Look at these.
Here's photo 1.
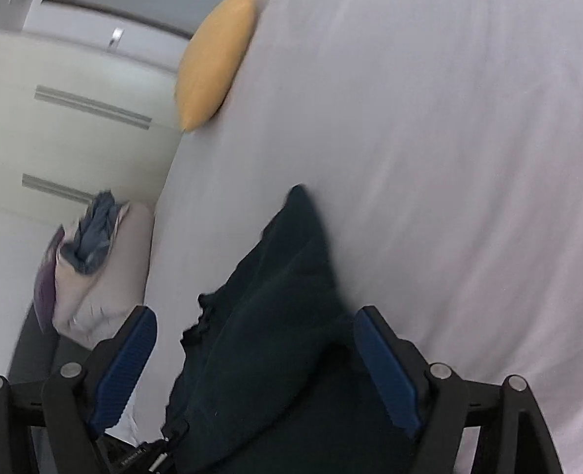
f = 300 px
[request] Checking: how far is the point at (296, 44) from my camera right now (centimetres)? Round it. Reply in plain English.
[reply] From the lens, the point at (296, 44) is about 36 centimetres away.
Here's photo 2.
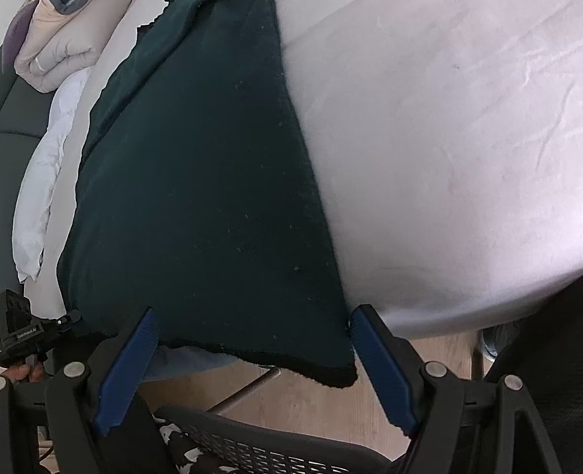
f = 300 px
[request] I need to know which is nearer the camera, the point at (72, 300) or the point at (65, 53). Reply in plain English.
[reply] Measured from the camera, the closer of the point at (72, 300) and the point at (65, 53) is the point at (72, 300).
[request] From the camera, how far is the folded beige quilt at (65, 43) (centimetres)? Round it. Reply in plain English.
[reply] In camera coordinates, the folded beige quilt at (65, 43) has a depth of 86 centimetres.
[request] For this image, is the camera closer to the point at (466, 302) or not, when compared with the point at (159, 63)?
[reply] yep
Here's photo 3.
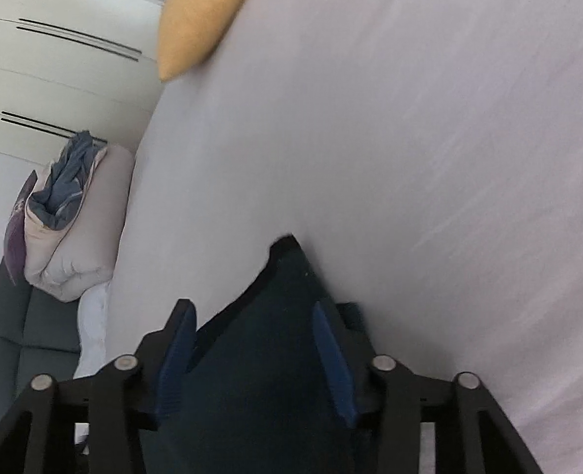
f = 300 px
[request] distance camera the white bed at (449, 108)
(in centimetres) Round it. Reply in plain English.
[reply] The distance from the camera to the white bed at (449, 108) is 11 centimetres.
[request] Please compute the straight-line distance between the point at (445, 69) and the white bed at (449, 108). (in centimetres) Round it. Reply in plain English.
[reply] The straight-line distance between the point at (445, 69) and the white bed at (449, 108) is 2 centimetres.
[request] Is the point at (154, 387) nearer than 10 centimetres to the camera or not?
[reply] yep
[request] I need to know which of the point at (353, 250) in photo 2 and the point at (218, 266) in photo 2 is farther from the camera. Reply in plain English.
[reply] Out of the point at (353, 250) in photo 2 and the point at (218, 266) in photo 2, the one further from the camera is the point at (218, 266) in photo 2.
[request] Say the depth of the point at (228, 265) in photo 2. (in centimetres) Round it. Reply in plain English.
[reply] From where the picture was taken, the point at (228, 265) in photo 2 is about 17 centimetres away.
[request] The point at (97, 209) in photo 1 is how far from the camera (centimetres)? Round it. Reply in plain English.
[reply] By my estimate, the point at (97, 209) in photo 1 is 128 centimetres from the camera.
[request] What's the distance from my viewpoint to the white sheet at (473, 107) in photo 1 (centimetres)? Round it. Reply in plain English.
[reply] The white sheet at (473, 107) in photo 1 sits 12 centimetres from the camera.
